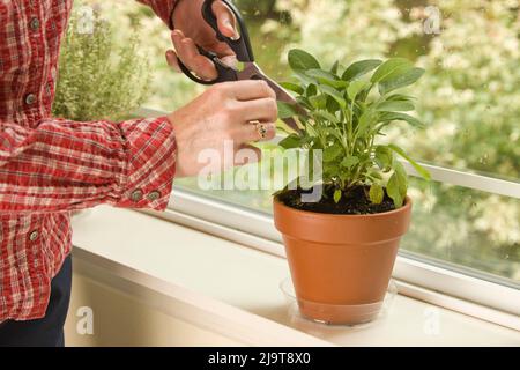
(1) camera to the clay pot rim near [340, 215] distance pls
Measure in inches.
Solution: 52.6 in
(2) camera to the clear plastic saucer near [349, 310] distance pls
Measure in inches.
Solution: 55.4 in
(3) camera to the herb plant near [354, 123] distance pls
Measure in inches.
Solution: 53.3 in
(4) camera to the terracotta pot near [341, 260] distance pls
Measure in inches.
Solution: 53.8 in
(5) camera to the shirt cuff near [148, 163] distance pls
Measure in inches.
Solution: 47.3 in
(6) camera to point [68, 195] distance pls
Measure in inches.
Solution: 46.9 in
